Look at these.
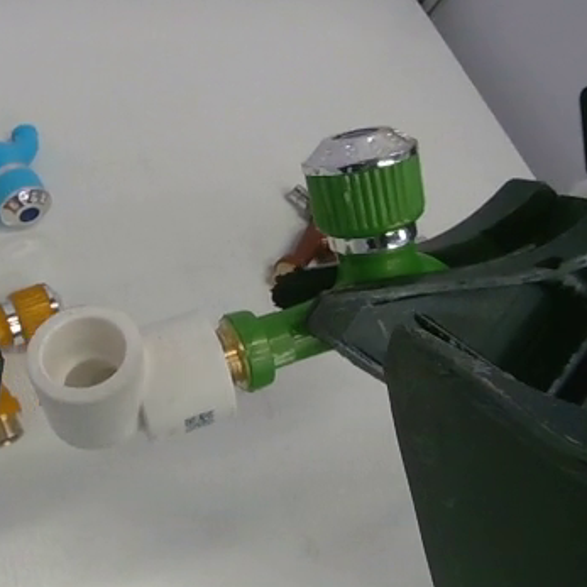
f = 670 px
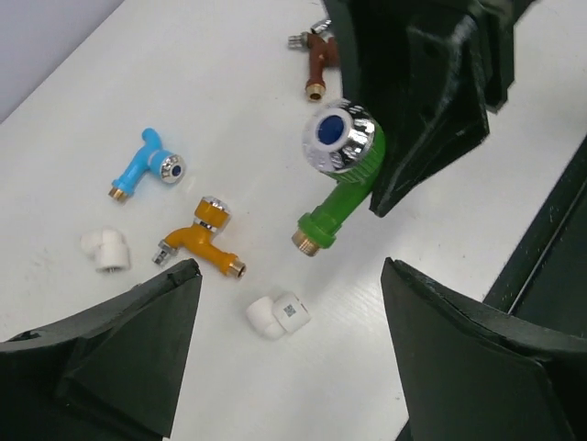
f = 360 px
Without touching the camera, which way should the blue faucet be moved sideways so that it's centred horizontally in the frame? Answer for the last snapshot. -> right
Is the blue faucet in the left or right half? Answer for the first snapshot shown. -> left
